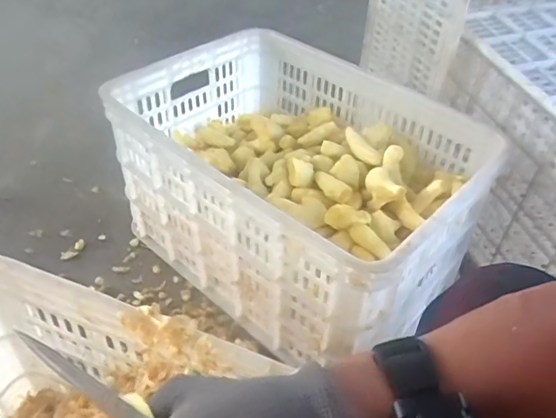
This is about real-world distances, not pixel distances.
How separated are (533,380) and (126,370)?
40.4 centimetres

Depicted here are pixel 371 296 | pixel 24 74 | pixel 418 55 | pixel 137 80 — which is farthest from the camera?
pixel 24 74

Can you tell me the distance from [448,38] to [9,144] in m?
0.907

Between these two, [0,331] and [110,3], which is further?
[110,3]

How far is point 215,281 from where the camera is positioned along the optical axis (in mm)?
806

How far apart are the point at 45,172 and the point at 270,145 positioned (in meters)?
0.486

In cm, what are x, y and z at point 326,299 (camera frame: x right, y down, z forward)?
(5.8, 10.6, 61.7)

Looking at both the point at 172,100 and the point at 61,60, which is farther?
the point at 61,60

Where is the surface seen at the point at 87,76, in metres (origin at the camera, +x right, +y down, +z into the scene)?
(-0.479, -0.332, 1.309)

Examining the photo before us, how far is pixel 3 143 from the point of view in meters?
1.113

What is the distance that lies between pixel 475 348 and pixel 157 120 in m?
0.703

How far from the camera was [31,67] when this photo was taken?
125.4 centimetres

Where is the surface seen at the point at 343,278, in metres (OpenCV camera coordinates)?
(0.070, 0.073, 0.554)

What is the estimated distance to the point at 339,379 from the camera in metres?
0.258

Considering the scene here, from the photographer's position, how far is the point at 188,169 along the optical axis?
665 millimetres

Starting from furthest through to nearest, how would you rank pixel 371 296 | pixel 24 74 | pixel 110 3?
pixel 110 3 → pixel 24 74 → pixel 371 296

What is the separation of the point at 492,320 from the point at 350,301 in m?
0.301

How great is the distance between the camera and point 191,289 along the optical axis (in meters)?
0.855

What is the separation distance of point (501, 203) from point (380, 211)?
21.9 cm

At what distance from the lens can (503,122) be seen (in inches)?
30.39

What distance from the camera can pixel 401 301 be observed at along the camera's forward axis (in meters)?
0.696

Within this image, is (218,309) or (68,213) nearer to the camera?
(218,309)

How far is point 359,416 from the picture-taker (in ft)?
0.819
